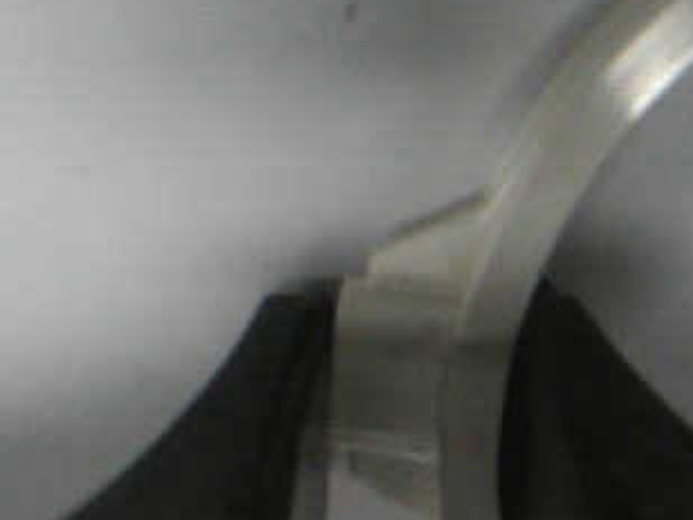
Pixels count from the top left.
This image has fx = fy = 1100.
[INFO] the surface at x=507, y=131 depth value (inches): 5
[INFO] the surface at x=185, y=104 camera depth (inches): 5
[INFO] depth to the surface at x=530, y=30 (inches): 5
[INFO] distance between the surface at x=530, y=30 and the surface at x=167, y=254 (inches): 2
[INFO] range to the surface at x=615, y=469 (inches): 3
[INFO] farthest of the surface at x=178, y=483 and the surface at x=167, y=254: surface at x=167, y=254
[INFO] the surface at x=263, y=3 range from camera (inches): 5
